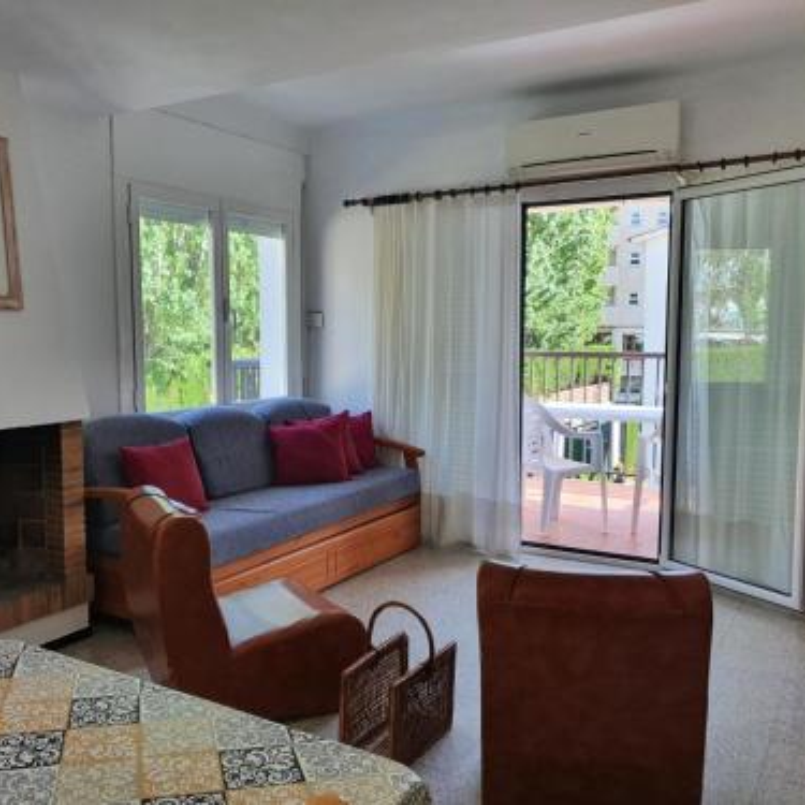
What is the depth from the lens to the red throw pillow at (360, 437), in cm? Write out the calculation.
Edge pixels: (359, 413), (367, 470)
Actual size across the line of sight ~ 36.5 cm
Apparent size = sqrt((367 - 359)**2 + (470 - 413)**2) = 58 px
Focal length ~ 790 px
Distance = focal length * actual size / apparent size = 790 * 36.5 / 58 = 497.2 cm
